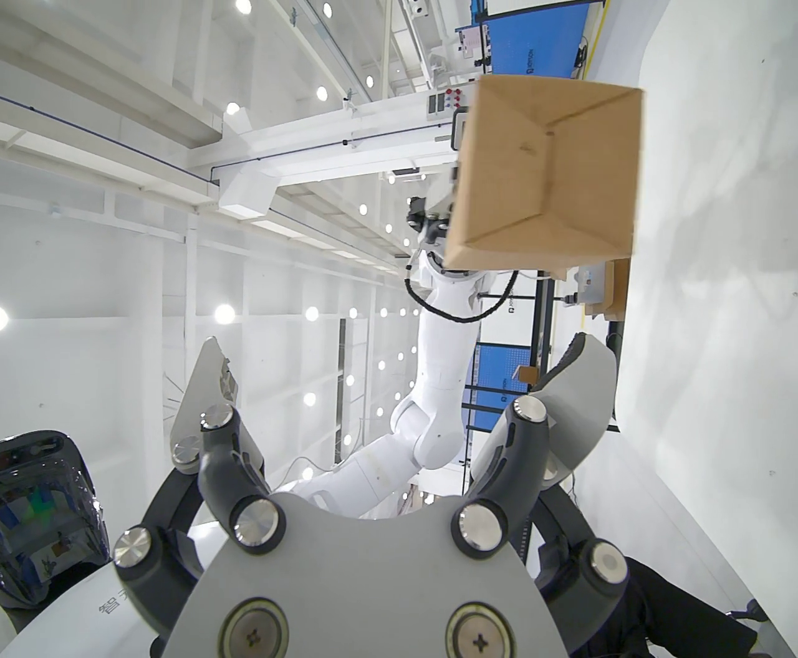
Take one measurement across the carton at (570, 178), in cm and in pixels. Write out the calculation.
Physical size ≈ 9.2 cm
Edge pixels: (459, 169), (638, 185)
Size in the image = √((638 - 459)² + (185 - 169)²) = 180 px
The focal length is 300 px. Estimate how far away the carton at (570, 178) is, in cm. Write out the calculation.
Depth = focal length · physical size / size in the image = 300 · 9.2 / 180 = 15.3 cm
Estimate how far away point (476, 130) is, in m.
0.146
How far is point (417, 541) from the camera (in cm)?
5.6
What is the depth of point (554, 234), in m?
0.147
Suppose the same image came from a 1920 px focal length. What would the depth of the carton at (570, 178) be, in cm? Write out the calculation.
Depth = focal length · physical size / size in the image = 1920 · 9.2 / 180 = 98.1 cm
